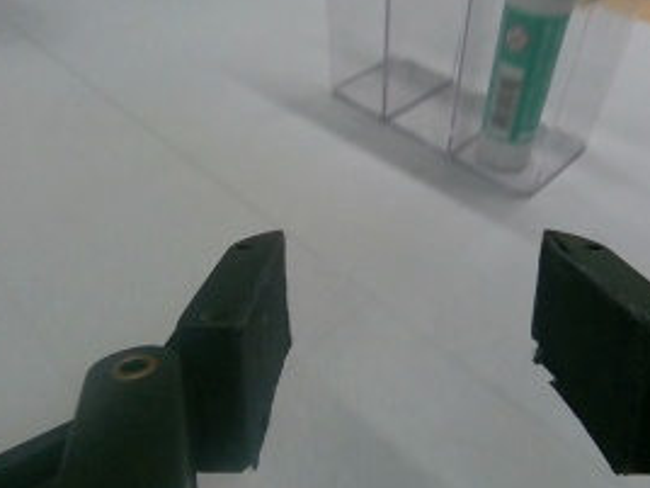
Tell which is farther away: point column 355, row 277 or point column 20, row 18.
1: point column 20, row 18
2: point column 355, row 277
1
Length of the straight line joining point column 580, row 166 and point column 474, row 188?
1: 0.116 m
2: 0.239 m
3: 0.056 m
3
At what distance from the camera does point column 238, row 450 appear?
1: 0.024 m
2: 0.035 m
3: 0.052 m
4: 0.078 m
4
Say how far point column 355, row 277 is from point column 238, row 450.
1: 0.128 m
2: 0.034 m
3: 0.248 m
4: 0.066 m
1
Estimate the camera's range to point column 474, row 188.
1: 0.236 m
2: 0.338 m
1
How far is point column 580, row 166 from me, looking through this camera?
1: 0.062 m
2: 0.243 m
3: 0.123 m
2
